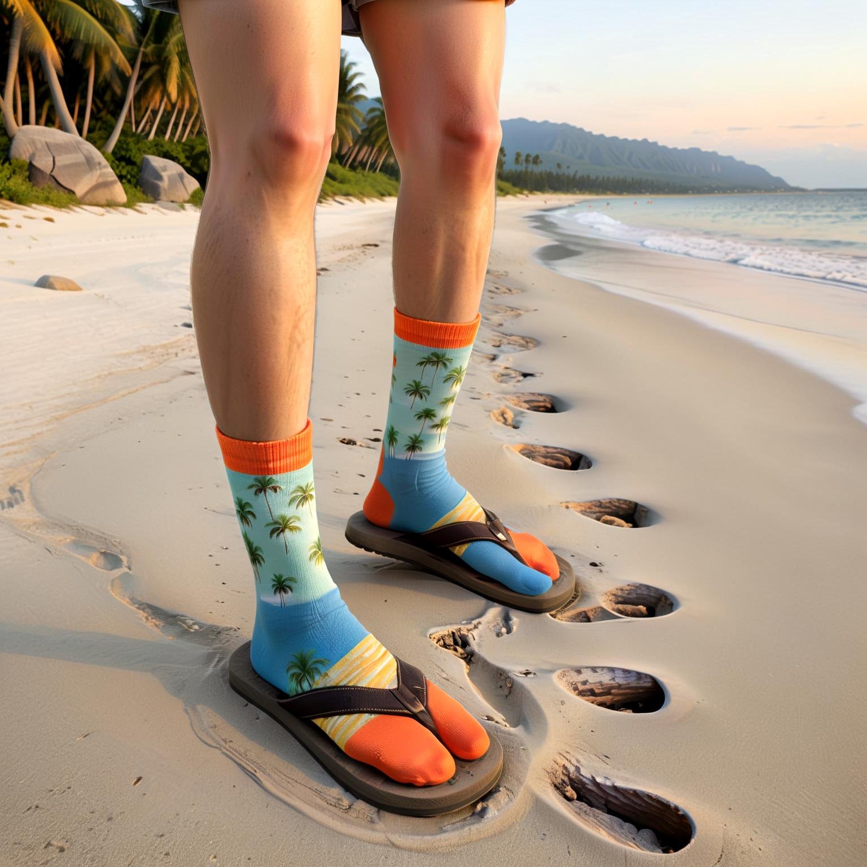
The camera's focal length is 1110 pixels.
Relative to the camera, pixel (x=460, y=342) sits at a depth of one thousand one hundred ninety-six millimetres.
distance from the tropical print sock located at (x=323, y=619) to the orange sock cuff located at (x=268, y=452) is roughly one hundred seventy-one millimetres
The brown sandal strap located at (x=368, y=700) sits nine hundred ninety-five millimetres from the camera.
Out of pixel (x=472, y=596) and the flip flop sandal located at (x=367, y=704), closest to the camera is the flip flop sandal located at (x=367, y=704).
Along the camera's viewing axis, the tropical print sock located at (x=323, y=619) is one thousand twenty-four millimetres out.
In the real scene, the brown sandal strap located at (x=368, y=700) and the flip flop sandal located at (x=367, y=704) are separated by four millimetres, point to point.
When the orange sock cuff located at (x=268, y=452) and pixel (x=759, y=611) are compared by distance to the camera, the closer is the orange sock cuff located at (x=268, y=452).
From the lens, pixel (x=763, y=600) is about one thousand two hundred thirty millimetres away.
